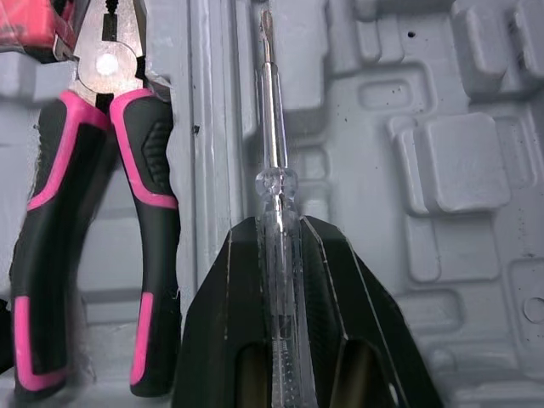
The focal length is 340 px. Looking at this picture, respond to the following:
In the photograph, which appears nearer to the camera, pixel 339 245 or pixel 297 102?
pixel 339 245

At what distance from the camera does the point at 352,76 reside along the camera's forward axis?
0.125m

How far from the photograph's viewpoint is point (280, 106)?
109 millimetres

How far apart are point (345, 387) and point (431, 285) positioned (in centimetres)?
6.9

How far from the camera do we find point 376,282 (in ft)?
0.224

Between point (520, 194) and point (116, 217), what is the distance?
145mm

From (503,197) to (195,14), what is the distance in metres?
0.115

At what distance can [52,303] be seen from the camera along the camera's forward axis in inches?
4.21

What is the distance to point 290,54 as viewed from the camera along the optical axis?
108 mm

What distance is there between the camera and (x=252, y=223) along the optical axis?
92 millimetres

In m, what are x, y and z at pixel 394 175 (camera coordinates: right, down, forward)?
(0.043, -0.010, 0.118)

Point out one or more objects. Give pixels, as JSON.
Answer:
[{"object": "clear-handled screwdriver", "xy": [272, 110]}]

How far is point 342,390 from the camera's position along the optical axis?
0.202ft

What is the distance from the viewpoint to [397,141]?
0.113 meters

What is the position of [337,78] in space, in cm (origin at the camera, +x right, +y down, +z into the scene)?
(2.4, -4.8, 12.5)

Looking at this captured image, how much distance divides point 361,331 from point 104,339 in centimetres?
10.1

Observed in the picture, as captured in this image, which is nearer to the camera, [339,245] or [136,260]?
[339,245]
